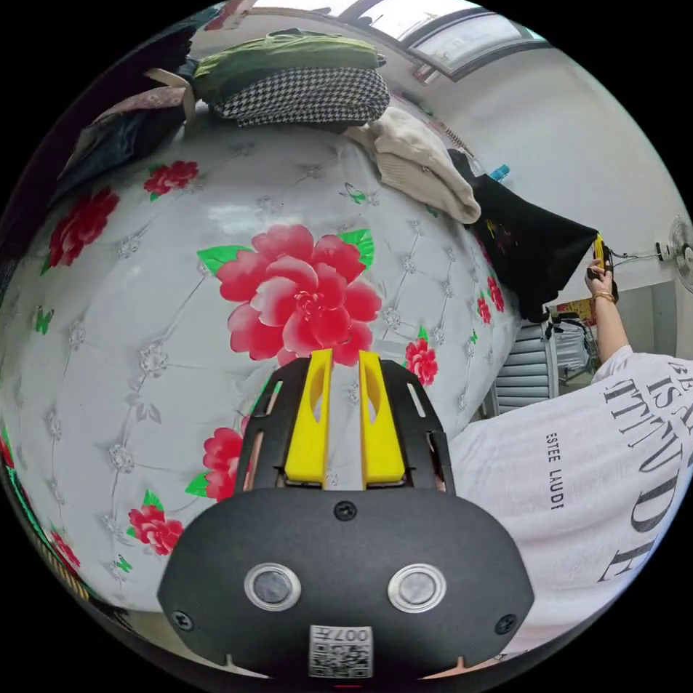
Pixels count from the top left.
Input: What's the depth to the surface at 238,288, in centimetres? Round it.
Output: 14 cm.
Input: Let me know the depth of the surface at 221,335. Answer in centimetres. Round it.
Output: 13 cm.
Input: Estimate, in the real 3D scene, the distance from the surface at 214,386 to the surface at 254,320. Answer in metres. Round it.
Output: 0.06 m.
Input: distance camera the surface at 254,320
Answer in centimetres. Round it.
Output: 14 cm.
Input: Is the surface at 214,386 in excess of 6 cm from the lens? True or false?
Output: True.
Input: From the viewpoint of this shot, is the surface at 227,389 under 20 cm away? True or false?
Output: True.
